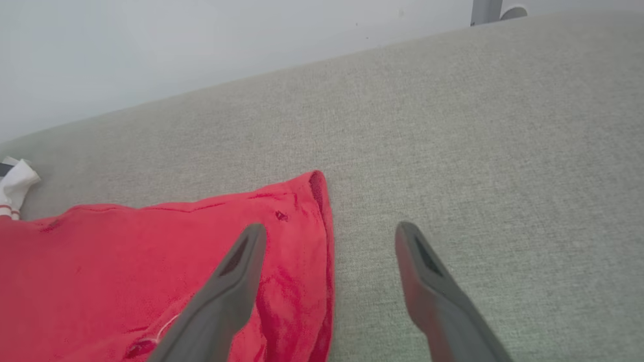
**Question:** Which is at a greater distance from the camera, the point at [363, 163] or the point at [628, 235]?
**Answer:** The point at [363, 163].

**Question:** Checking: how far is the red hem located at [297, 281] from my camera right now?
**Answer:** 180mm.

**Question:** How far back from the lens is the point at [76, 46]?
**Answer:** 489mm.

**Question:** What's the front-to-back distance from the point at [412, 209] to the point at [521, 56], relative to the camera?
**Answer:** 78mm.

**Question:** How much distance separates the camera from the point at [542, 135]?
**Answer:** 216mm.

